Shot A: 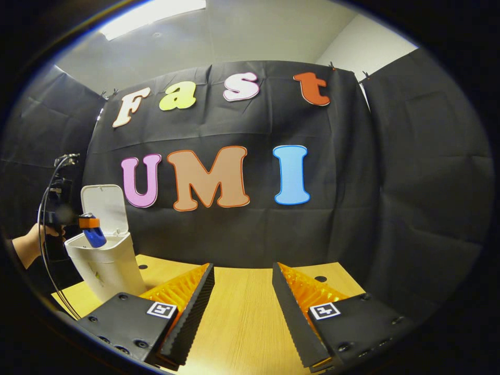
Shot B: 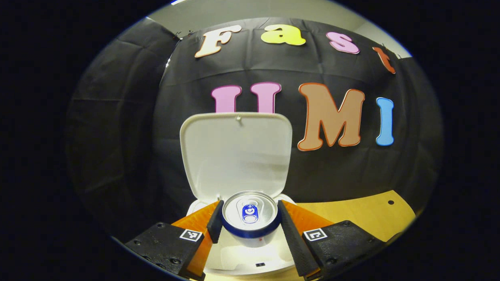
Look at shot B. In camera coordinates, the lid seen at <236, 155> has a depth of 8.0 inches.
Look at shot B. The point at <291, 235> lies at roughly 2.6 inches from the camera.
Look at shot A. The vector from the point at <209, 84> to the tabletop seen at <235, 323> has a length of 47.1 inches.
